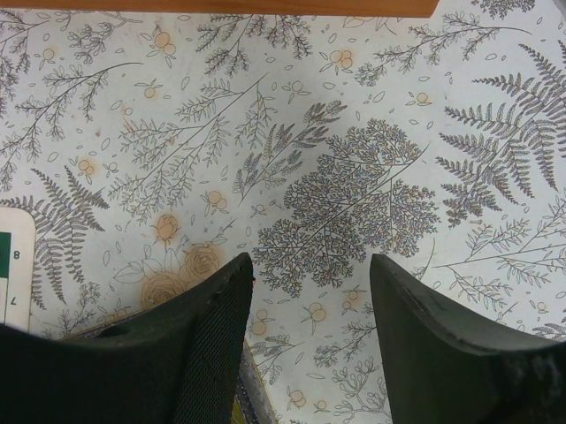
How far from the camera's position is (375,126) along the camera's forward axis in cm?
28.5

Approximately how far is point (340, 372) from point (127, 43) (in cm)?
30.6

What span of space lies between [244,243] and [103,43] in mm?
194

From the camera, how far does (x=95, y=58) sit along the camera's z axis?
1.036ft

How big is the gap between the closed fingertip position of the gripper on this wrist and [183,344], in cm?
8.2

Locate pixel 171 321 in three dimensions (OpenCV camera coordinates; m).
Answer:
(-0.024, 0.023, 0.083)

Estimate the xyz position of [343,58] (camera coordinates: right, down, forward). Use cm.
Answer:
(4.6, -11.6, 28.8)

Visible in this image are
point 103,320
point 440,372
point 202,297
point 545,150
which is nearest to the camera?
point 440,372

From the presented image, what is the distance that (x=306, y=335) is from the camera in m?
0.292

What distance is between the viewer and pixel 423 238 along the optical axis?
0.918 ft

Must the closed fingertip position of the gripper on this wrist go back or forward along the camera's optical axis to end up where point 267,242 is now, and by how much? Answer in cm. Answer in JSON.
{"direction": "forward", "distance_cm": 14.8}

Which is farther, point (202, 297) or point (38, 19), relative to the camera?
point (38, 19)

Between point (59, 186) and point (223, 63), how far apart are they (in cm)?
16.4

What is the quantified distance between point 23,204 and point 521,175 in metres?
0.391

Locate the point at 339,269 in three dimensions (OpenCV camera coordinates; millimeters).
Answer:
(43, 44, 289)

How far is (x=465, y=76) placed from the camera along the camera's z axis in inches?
10.83

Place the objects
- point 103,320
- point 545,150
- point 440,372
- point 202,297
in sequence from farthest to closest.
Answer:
point 103,320 > point 545,150 > point 202,297 > point 440,372

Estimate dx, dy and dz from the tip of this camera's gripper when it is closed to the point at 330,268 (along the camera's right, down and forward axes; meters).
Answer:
(0.025, 0.023, 0.141)

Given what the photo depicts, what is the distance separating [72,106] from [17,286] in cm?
15.2

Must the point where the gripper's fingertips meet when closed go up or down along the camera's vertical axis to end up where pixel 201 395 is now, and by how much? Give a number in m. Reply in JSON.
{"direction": "down", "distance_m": 0.020}

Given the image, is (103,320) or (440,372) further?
(103,320)

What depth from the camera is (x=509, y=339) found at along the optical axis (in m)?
0.064

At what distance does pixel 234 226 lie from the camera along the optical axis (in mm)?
300

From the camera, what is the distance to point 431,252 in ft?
0.915

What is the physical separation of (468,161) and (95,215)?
11.54 inches

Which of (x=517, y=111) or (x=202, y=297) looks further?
(x=517, y=111)

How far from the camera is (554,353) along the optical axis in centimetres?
3.9
